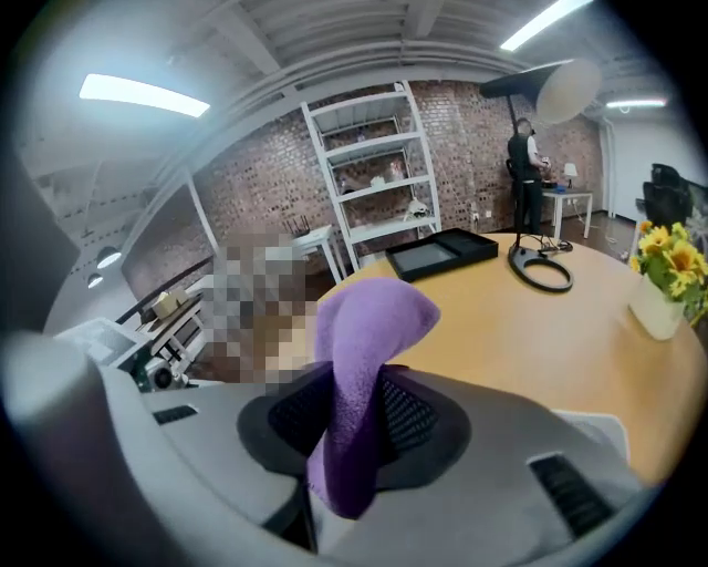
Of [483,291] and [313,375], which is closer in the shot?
[313,375]

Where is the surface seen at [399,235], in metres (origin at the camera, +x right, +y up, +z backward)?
(0.640, 0.601, -2.235)

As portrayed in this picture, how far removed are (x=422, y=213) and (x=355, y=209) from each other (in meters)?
0.905

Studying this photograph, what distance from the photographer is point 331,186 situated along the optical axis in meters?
1.413

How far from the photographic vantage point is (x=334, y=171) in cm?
190.7

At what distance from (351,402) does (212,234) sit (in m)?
3.386

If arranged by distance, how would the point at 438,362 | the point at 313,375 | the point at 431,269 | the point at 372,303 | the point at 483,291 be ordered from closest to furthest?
the point at 313,375
the point at 372,303
the point at 438,362
the point at 483,291
the point at 431,269

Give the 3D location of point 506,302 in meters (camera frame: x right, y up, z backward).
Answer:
(0.296, -0.048, -0.256)

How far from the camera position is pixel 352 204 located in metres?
2.100

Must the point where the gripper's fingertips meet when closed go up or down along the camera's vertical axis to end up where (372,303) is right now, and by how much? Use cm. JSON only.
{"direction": "up", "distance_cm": 3.7}

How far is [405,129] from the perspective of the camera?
161.0 cm

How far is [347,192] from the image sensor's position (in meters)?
1.503

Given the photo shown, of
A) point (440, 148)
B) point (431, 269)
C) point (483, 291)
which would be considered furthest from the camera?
point (440, 148)

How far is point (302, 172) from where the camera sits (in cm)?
194.1

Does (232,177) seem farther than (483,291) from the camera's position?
Yes

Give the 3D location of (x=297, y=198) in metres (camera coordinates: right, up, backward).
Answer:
(-0.781, 1.095, -2.098)

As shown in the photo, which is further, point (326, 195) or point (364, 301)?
point (326, 195)

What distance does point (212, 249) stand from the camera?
245.2 cm

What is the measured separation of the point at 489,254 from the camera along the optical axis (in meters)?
0.385

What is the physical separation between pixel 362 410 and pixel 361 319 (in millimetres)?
54

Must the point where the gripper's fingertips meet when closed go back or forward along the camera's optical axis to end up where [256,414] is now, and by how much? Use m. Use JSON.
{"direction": "back", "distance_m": 0.057}

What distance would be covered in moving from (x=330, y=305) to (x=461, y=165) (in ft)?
8.828

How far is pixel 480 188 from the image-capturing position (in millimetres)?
1858

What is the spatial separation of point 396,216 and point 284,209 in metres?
1.561

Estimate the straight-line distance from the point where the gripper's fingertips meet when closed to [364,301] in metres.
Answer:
0.040

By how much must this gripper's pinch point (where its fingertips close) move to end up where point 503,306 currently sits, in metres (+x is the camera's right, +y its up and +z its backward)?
(0.292, 0.000, -0.145)

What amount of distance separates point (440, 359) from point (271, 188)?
8.608 feet
